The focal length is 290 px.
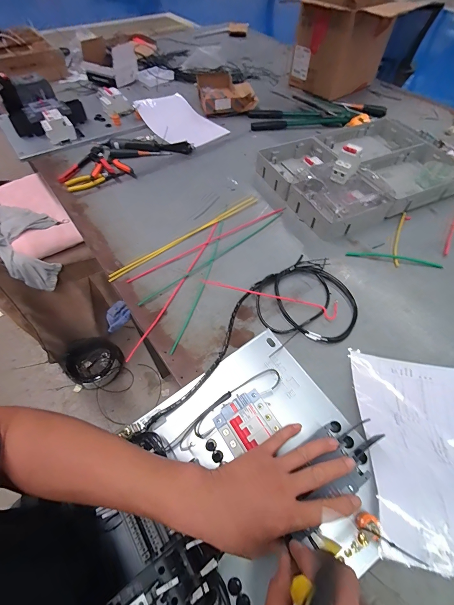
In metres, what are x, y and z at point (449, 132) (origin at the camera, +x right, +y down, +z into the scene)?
(0.794, -0.607, 1.021)

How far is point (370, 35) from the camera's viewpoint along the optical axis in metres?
1.052

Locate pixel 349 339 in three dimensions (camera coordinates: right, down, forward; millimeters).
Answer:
(236, 71, 550)

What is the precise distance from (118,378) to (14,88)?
1.006m

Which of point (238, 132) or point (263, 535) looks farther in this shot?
point (238, 132)

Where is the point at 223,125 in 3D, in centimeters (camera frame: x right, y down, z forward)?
(-1.1, -63.5, 102.7)

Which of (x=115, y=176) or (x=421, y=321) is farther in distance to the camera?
(x=115, y=176)

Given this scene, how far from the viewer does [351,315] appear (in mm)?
578

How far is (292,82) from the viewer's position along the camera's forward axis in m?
1.213

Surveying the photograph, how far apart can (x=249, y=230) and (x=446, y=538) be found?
2.102 ft

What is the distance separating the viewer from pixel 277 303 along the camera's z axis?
1.947 feet

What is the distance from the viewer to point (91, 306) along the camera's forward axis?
41.32 inches

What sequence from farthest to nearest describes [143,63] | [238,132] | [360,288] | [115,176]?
[143,63] → [238,132] → [115,176] → [360,288]

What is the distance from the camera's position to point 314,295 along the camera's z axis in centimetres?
61.1

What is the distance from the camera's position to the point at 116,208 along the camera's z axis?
29.93 inches

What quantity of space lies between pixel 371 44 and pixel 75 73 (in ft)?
3.959

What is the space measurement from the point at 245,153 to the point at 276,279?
0.534m

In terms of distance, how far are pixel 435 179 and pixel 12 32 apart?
167.8 centimetres

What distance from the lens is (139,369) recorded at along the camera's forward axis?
1127 millimetres

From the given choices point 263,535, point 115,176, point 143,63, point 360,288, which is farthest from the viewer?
point 143,63

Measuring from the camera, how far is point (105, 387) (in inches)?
43.28

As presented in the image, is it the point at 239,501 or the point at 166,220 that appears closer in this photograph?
the point at 239,501

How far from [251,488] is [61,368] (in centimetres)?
108.2
